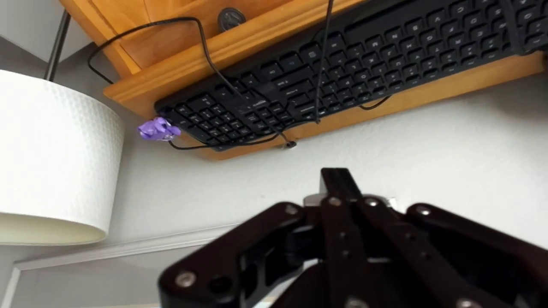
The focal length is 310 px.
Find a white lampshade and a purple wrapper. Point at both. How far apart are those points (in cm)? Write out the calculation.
White lampshade: at (52, 158), depth ≈ 49.1 cm
Purple wrapper: at (158, 129), depth ≈ 41.1 cm
Difference across the image ≈ 19.9 cm
Depth difference = 49.1 − 41.1 = 8.0 cm
Distance = √(difference across the image² + depth difference²) = √(19.9² + 8.0²) = 21.4 cm
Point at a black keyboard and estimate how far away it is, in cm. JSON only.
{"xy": [299, 81], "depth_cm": 35.8}
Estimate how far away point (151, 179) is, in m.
0.683
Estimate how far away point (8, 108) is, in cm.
47.6
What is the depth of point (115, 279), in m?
0.639
